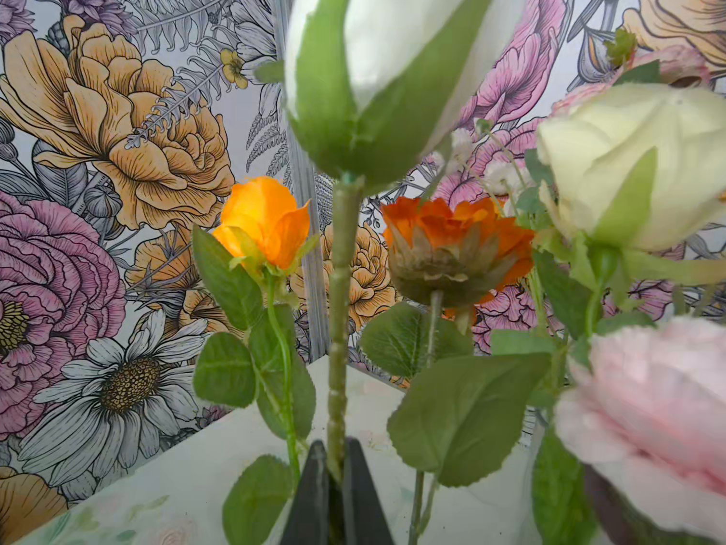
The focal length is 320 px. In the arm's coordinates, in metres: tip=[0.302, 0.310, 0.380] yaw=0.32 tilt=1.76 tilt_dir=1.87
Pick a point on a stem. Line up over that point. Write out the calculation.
Stem: pixel (342, 253)
Spot straight below the gripper: (338, 453)
Error right in the picture ~ 0.007 m
Error up in the picture ~ -0.009 m, after correcting for the viewing angle (in raw pixels, the point is above the landing spot)
Picture right, in the arm's axes = (cos(yaw), sin(yaw)) = (cos(0.32), sin(0.32)) = (0.949, 0.315)
Picture up, in the arm's axes = (-sin(yaw), cos(yaw)) = (-0.315, 0.949)
Move = error right * picture right + error up * picture up = 0.007 * (0.949, 0.315) + (-0.009) * (-0.315, 0.949) = (0.009, -0.006) m
New position = tip + move = (0.302, 0.310) + (0.009, -0.006) = (0.311, 0.304) m
Distance to move = sqrt(0.009**2 + (-0.006)**2) = 0.011 m
Lined up already (within 0.02 m)? 0.011 < 0.02, so yes
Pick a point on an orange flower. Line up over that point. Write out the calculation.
Orange flower: pixel (262, 214)
Spot straight below the gripper: (338, 453)
Error right in the picture ~ -0.038 m
Error up in the picture ~ 0.110 m
Picture right, in the arm's axes = (cos(yaw), sin(yaw)) = (cos(0.32), sin(0.32)) = (0.949, 0.315)
Picture up, in the arm's axes = (-sin(yaw), cos(yaw)) = (-0.315, 0.949)
Move = error right * picture right + error up * picture up = -0.038 * (0.949, 0.315) + 0.110 * (-0.315, 0.949) = (-0.071, 0.092) m
New position = tip + move = (0.302, 0.310) + (-0.071, 0.092) = (0.231, 0.402) m
Distance to move = sqrt((-0.071)**2 + 0.092**2) = 0.116 m
Lined up already (within 0.02 m)? 0.116 >= 0.02, so no
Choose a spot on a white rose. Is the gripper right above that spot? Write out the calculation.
White rose: pixel (715, 140)
Spot straight below the gripper: (338, 453)
Error right in the picture ~ 0.126 m
Error up in the picture ~ 0.032 m
Picture right, in the arm's axes = (cos(yaw), sin(yaw)) = (cos(0.32), sin(0.32)) = (0.949, 0.315)
Picture up, in the arm's axes = (-sin(yaw), cos(yaw)) = (-0.315, 0.949)
Move = error right * picture right + error up * picture up = 0.126 * (0.949, 0.315) + 0.032 * (-0.315, 0.949) = (0.109, 0.070) m
New position = tip + move = (0.302, 0.310) + (0.109, 0.070) = (0.411, 0.380) m
Distance to move = sqrt(0.109**2 + 0.070**2) = 0.130 m
Lined up (within 0.02 m)? 0.130 >= 0.02, so no
